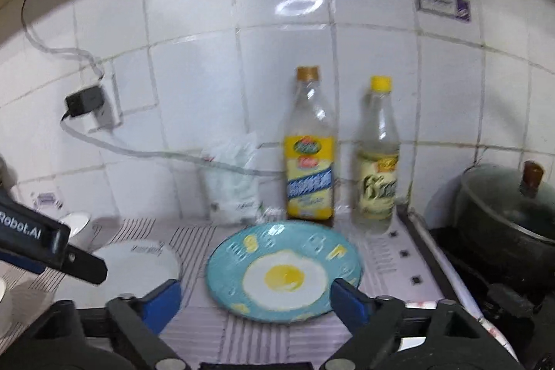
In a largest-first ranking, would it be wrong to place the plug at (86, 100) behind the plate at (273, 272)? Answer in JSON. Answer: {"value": "no"}
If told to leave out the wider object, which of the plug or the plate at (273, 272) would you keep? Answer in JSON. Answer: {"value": "the plug"}
